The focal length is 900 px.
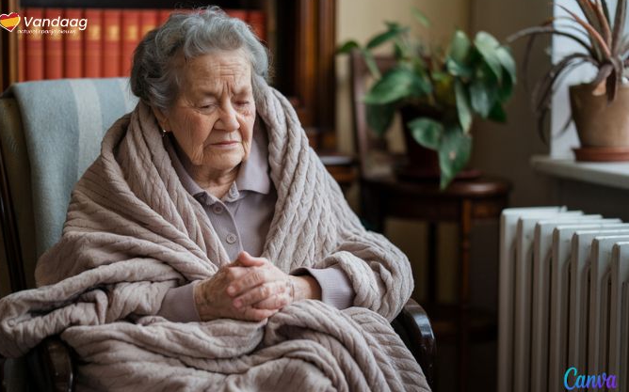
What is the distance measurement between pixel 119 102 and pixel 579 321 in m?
1.15

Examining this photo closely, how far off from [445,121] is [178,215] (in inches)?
41.4

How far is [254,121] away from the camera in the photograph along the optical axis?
191 cm

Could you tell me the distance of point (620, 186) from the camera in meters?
2.21

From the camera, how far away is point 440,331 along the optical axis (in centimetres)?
261

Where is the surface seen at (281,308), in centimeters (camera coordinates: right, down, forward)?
(-6, 21, 164)

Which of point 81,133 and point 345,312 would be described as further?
point 81,133

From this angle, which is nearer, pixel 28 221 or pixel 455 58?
pixel 28 221

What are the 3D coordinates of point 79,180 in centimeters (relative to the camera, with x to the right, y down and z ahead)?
(-49, -3, 186)

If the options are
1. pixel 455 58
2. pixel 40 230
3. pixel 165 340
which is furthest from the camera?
pixel 455 58

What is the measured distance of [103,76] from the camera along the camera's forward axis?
2715 millimetres

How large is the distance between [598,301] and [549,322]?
0.26m

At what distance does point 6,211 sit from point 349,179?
1090 mm

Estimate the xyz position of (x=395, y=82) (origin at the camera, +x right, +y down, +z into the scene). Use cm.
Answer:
(23, -32, 252)

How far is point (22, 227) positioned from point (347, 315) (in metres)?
0.77

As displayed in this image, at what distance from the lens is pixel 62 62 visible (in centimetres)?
265

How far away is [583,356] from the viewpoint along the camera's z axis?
2019 millimetres

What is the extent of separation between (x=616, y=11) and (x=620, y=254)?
684 millimetres

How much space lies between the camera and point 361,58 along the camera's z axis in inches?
111

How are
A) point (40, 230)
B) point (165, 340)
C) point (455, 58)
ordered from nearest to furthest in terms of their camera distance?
1. point (165, 340)
2. point (40, 230)
3. point (455, 58)

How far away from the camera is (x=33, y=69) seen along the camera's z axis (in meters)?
2.61

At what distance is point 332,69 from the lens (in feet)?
9.28
